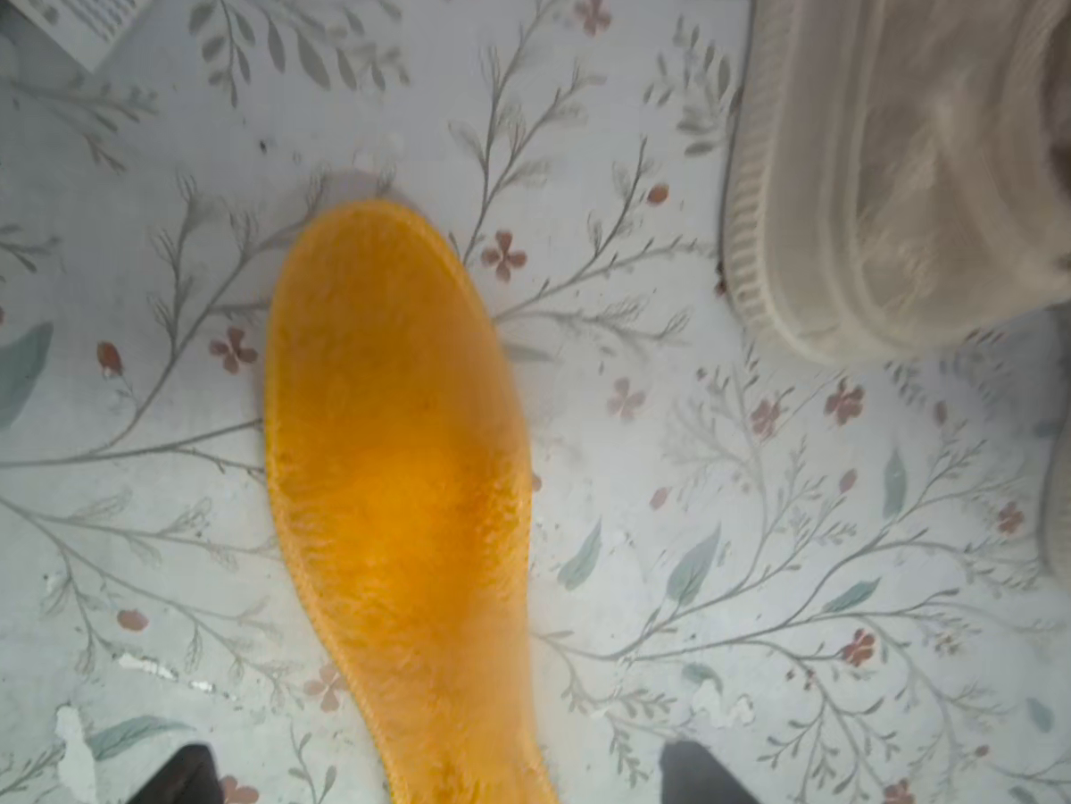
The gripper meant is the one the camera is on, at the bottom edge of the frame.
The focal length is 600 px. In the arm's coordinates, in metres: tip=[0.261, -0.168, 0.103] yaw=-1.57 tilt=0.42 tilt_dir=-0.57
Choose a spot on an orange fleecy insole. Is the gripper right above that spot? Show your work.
Orange fleecy insole: at (398, 452)
Going straight down, the gripper lands at: (389, 587)
Gap right in the picture ≈ 0.003 m
Gap up in the picture ≈ 0.036 m
Picture right, in the arm's axes = (cos(yaw), sin(yaw)) = (cos(-1.57), sin(-1.57)) = (0.001, -1.000)
Picture up, in the arm's axes = (-sin(yaw), cos(yaw)) = (1.000, 0.001)
Move = gap right * picture right + gap up * picture up = 0.003 * (0.001, -1.000) + 0.036 * (1.000, 0.001) = (0.036, -0.003) m
Target = tip + move = (0.261, -0.168) + (0.036, -0.003) = (0.297, -0.171) m
Length of the move = sqrt(0.036^2 + (-0.003)^2) = 0.036 m
Lined up (within 0.02 m)? 0.036 >= 0.02, so no
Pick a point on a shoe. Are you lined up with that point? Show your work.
Shoe: at (975, 50)
Going straight down, the gripper lands at: (389, 587)
Gap right in the picture ≈ 0.135 m
Gap up in the picture ≈ 0.129 m
Picture right, in the arm's axes = (cos(yaw), sin(yaw)) = (cos(-1.57), sin(-1.57)) = (0.001, -1.000)
Picture up, in the arm's axes = (-sin(yaw), cos(yaw)) = (1.000, 0.001)
Move = gap right * picture right + gap up * picture up = 0.135 * (0.001, -1.000) + 0.129 * (1.000, 0.001) = (0.129, -0.135) m
Target = tip + move = (0.261, -0.168) + (0.129, -0.135) = (0.390, -0.303) m
Length of the move = sqrt(0.129^2 + (-0.135)^2) = 0.187 m
Lined up (within 0.02 m)? 0.187 >= 0.02, so no
